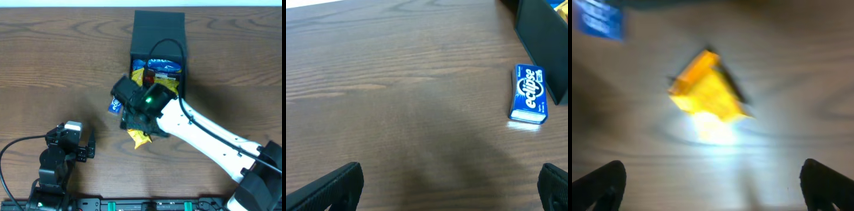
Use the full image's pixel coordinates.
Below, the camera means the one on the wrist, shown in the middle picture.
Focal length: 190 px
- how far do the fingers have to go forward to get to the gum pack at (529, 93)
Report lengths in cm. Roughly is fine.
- 14 cm
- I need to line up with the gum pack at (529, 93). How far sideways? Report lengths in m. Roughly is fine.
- right: 0.09 m
